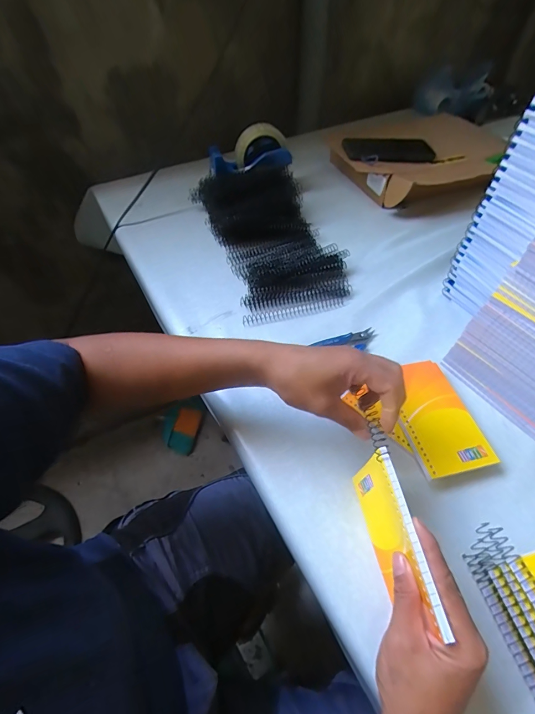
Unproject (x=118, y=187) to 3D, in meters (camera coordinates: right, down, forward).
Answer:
(-0.301, -0.344, 0.688)

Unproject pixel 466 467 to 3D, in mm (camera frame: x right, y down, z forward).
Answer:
(202, 113, 346)

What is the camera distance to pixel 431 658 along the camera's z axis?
0.220 m

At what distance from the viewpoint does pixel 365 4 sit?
2.818 ft

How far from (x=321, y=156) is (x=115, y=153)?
445 millimetres

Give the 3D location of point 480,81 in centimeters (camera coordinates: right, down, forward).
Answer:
(53.5, -69.1, 85.3)

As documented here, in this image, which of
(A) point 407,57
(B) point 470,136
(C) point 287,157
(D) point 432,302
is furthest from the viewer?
(A) point 407,57

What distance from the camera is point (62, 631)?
206mm

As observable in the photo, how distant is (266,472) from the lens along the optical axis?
359 mm

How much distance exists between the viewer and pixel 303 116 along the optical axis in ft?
3.077

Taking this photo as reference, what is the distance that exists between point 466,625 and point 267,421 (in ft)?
0.783

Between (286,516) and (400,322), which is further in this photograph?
(400,322)

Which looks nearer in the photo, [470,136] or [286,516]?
[286,516]

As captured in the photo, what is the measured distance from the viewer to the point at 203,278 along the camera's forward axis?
1.750 ft

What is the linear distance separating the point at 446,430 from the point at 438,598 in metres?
0.182

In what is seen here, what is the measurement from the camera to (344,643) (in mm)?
276

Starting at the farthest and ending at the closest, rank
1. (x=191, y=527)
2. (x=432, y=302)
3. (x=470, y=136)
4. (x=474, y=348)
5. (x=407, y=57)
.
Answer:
1. (x=407, y=57)
2. (x=470, y=136)
3. (x=432, y=302)
4. (x=191, y=527)
5. (x=474, y=348)

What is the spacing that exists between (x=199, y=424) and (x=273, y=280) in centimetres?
84.3

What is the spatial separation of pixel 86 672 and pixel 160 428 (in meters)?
1.042

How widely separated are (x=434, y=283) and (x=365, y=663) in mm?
482

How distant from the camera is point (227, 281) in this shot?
0.526m

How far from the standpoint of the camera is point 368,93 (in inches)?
35.70

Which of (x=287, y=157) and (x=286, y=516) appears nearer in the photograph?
(x=286, y=516)
